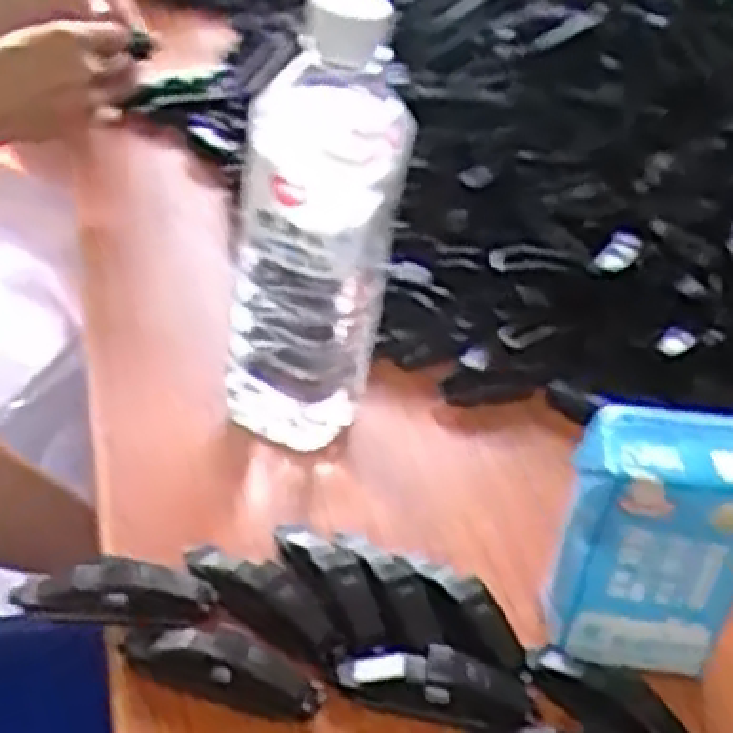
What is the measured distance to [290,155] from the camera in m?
0.522

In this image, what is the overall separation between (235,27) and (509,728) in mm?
685

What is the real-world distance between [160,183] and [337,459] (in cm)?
31.7

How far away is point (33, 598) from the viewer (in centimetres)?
48.0

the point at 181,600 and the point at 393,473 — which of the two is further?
the point at 393,473

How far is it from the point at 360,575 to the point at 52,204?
2.033 feet

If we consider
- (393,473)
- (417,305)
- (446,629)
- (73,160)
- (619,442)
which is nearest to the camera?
(619,442)

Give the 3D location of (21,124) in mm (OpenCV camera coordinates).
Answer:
(-207, -145, 722)

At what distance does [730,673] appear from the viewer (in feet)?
1.665

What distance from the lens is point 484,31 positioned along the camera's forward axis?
843mm

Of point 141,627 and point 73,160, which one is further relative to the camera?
point 73,160

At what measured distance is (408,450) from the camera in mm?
618

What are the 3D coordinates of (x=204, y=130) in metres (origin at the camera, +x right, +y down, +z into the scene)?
(-0.113, -0.164, 0.840)

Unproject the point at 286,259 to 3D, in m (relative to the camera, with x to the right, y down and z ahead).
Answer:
(-0.036, -0.047, 0.538)

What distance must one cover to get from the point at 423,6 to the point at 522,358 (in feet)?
1.134

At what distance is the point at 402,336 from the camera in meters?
0.664

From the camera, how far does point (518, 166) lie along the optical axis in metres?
0.751

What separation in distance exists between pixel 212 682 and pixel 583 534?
15.5cm

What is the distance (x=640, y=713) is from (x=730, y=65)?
1.837 ft

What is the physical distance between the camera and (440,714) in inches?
18.32

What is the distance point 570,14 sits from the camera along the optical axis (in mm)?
805

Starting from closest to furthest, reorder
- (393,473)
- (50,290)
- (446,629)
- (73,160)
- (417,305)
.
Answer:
1. (446,629)
2. (393,473)
3. (417,305)
4. (73,160)
5. (50,290)

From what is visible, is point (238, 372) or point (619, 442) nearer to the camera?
point (619, 442)
